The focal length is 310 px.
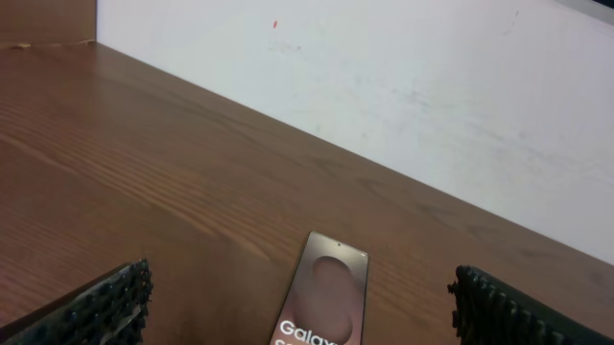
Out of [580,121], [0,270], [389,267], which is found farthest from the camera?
[580,121]

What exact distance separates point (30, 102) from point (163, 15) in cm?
29.3

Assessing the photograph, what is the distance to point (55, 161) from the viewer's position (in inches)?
13.04

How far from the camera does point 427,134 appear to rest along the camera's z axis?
1.931ft

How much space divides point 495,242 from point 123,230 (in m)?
0.541

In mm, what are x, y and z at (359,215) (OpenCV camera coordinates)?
(72, 60, 448)

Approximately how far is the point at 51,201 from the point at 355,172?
0.419 meters

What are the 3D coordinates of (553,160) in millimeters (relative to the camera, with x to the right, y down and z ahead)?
(446, -23, 564)

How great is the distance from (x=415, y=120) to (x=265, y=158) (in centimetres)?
29.3

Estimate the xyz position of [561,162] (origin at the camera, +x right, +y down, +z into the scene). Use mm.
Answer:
(461, -19, 563)

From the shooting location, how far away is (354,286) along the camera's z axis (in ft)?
1.062

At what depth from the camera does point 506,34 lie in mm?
494

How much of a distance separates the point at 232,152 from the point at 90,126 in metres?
0.184

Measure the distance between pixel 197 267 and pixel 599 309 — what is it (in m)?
0.575

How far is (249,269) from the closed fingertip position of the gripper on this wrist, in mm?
225

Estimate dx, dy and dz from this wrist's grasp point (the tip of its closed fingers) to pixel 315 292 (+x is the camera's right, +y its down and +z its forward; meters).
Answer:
(0.007, 0.083, 0.207)

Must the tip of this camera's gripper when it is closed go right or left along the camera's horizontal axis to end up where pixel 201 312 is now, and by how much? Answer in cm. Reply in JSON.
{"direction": "left", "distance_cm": 8.7}

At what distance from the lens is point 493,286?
79 millimetres

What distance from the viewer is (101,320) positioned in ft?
0.238

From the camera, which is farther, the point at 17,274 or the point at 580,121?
the point at 580,121

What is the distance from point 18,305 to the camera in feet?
0.701

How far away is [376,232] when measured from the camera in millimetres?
427

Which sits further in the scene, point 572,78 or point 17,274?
point 572,78

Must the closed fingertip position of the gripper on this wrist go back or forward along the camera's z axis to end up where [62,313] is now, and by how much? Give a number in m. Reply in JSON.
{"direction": "back", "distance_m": 0.031}

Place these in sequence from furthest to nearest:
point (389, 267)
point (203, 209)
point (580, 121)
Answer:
point (580, 121)
point (389, 267)
point (203, 209)

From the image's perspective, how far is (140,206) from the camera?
32.2 cm

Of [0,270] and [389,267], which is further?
[389,267]
